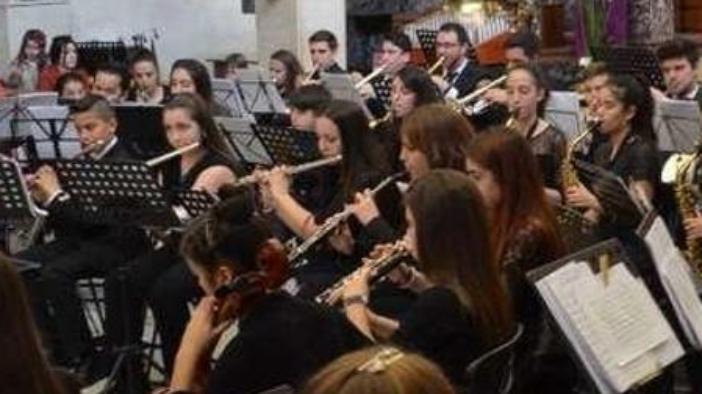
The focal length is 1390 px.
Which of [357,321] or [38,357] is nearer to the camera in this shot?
[38,357]

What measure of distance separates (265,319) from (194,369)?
14.8 inches

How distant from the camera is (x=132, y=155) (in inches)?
295

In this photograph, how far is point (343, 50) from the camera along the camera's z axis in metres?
14.9

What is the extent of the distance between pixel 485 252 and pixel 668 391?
1.03m

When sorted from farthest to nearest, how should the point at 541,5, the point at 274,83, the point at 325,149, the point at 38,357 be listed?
the point at 541,5 > the point at 274,83 > the point at 325,149 > the point at 38,357

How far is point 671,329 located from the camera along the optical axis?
4086 millimetres

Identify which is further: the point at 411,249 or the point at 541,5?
the point at 541,5

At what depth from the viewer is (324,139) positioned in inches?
263

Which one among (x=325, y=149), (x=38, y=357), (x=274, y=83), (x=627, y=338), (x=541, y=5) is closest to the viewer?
(x=38, y=357)

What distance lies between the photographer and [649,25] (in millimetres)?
14029

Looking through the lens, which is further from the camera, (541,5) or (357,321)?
(541,5)

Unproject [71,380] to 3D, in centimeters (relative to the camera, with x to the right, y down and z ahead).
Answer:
(-63, 41, 312)

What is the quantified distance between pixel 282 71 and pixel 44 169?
3.90m

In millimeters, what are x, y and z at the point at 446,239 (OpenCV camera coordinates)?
(280, 126, 4078)

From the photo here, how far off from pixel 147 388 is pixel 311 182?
134cm

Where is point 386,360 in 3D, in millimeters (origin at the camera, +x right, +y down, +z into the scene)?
(54, 245, 2083)

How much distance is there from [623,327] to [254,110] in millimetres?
6364

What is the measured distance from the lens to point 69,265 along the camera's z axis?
273 inches

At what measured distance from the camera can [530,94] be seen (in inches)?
283

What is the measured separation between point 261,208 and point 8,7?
326 inches

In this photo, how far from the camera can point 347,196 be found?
21.1 ft

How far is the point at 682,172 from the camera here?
6274 mm
